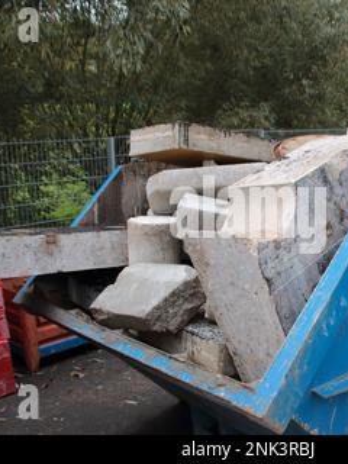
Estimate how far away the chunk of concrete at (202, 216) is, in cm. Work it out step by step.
Edges: (174, 212), (226, 212)
Actual size: about 24.6 cm
Size in the image = 226 - 174 = 52 px
Focal length: about 530 px
Depth = focal length * actual size / size in the image = 530 * 24.6 / 52 = 250.7 cm
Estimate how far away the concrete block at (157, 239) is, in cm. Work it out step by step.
Edges: (126, 244), (181, 244)
Actual size: about 26.8 cm
Size in the image = 181 - 126 = 55 px
Depth = focal length * actual size / size in the image = 530 * 26.8 / 55 = 258.3 cm
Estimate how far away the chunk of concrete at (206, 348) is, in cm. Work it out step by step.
Edges: (203, 319), (223, 375)
Actual size: about 23.4 cm
Size in the image = sqrt((223 - 203)^2 + (375 - 319)^2) = 59 px
Depth = focal length * actual size / size in the image = 530 * 23.4 / 59 = 210.2 cm
